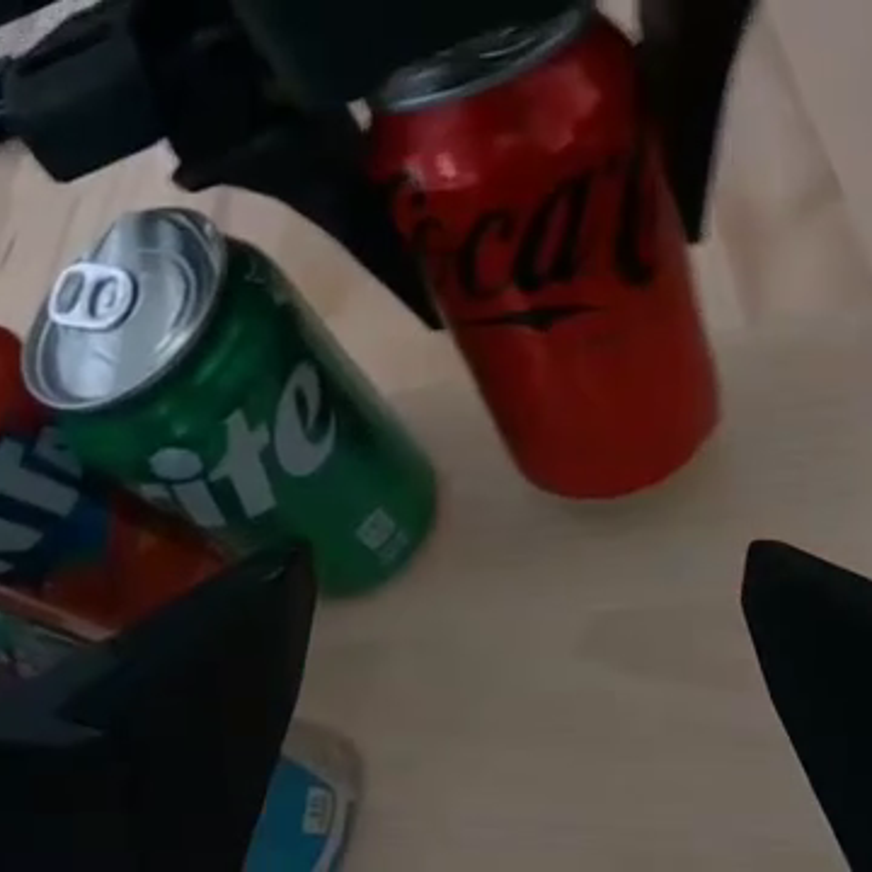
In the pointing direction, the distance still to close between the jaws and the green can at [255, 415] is 71 millimetres.
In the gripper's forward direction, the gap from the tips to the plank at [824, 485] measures 115 millimetres.
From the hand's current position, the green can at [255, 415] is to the left.
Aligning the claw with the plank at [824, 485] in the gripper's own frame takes 95 millimetres to the right and 34 millimetres down.
